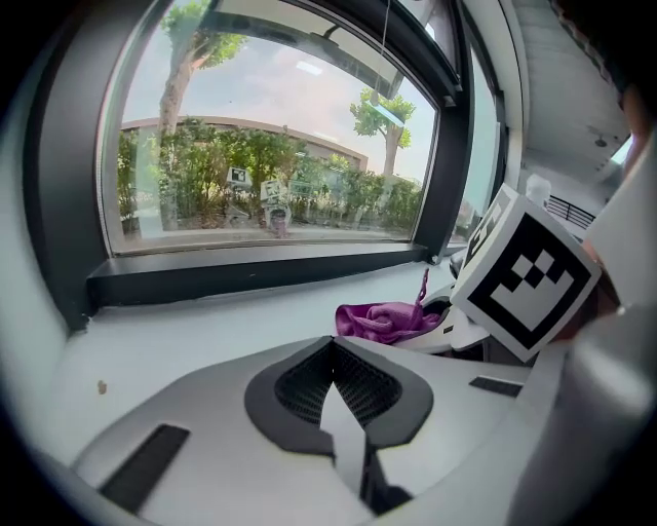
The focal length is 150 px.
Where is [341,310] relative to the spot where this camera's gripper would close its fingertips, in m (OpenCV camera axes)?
(0.008, 0.014, 0.098)

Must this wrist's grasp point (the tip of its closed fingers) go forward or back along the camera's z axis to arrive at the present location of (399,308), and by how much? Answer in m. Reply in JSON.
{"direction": "forward", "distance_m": 0.048}

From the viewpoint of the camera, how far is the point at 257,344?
157 mm

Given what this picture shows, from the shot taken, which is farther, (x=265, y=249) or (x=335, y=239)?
(x=335, y=239)

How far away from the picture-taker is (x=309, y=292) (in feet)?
0.87

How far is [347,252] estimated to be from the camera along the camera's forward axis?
12.88 inches

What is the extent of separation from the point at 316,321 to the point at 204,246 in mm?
234

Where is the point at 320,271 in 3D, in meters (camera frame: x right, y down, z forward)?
(-0.017, 0.018, 0.293)

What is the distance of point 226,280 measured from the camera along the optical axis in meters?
0.20

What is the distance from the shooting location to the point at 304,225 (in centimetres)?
33.9

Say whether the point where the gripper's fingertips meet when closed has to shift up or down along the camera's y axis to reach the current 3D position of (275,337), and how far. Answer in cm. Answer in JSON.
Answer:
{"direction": "down", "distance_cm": 3.8}

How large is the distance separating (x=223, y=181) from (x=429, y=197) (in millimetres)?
642

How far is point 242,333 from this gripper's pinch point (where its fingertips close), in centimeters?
13.1

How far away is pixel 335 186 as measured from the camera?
342 mm

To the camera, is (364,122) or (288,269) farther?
(364,122)

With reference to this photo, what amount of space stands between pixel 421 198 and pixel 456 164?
0.596ft

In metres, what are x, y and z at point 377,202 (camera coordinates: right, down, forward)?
(0.140, -0.175, 0.432)

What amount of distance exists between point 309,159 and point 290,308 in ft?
0.95

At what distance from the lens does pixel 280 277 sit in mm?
251

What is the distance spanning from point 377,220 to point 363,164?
6.64 inches

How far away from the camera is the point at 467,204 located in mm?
905

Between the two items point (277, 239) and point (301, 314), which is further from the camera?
point (277, 239)

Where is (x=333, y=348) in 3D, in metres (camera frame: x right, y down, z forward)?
(0.002, 0.059, 0.097)

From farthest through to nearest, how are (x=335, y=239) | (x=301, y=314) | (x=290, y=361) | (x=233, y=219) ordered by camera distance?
(x=335, y=239), (x=233, y=219), (x=301, y=314), (x=290, y=361)

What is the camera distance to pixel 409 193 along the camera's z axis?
19.38 inches

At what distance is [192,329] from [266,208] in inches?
9.39

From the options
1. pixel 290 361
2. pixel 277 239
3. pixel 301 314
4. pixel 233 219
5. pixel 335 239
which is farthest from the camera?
pixel 335 239
